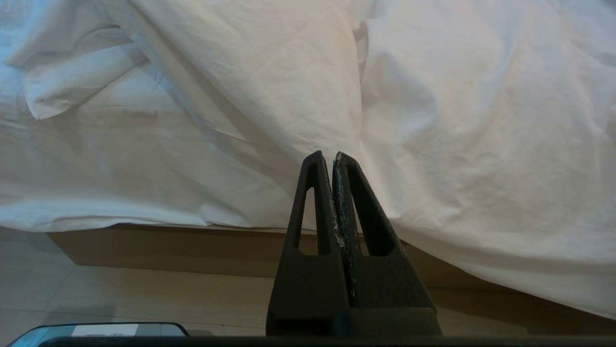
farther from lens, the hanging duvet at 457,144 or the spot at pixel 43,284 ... The spot at pixel 43,284
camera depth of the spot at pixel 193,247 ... 27.8 in
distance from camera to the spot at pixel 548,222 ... 14.6 in
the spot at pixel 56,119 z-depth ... 18.2 in
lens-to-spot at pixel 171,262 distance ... 30.7 in
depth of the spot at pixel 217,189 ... 19.5 in
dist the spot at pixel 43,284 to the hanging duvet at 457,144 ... 41.3 in
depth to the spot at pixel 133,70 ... 17.6 in
